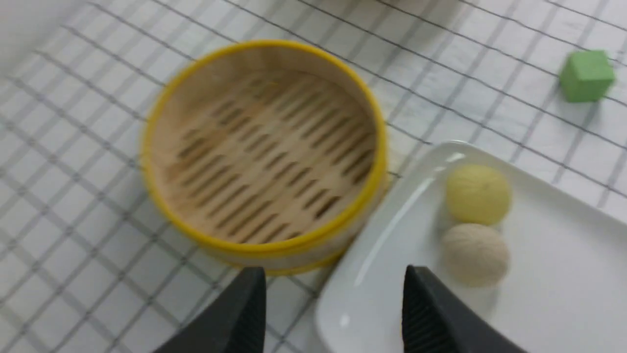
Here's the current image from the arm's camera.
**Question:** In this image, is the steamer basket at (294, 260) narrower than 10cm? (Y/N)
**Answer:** N.

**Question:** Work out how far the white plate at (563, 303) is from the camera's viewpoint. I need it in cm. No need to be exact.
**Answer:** It's about 36cm away.

